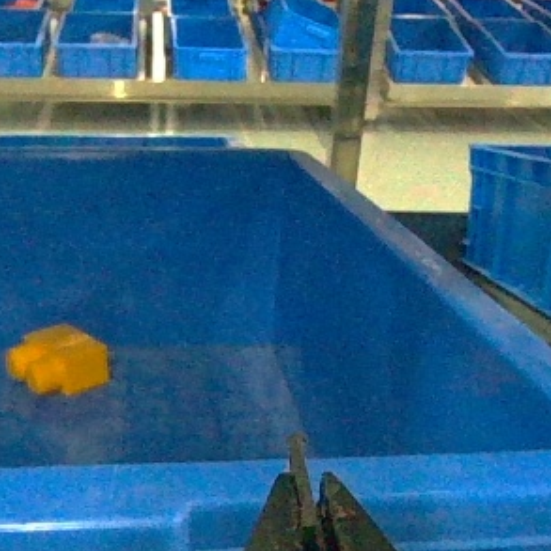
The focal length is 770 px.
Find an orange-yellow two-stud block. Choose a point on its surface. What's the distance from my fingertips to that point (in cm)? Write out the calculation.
Where the fingertips would meet: at (304, 507), depth ≈ 10.0 cm
Orange-yellow two-stud block: at (59, 358), depth ≈ 56.6 cm
Ahead = object depth − fingertip depth = 56.6 − 10.0 = 46.6 cm
Right of the fingertips ≈ -14.1 cm
Down from the fingertips ≈ -0.5 cm
Total distance = √(ahead² + right² + down²) = √(46.6² + (-14.1)² + (-0.5)²) = 48.7 cm
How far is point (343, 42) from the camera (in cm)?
92.7
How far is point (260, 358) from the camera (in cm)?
63.3
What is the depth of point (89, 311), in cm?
63.8
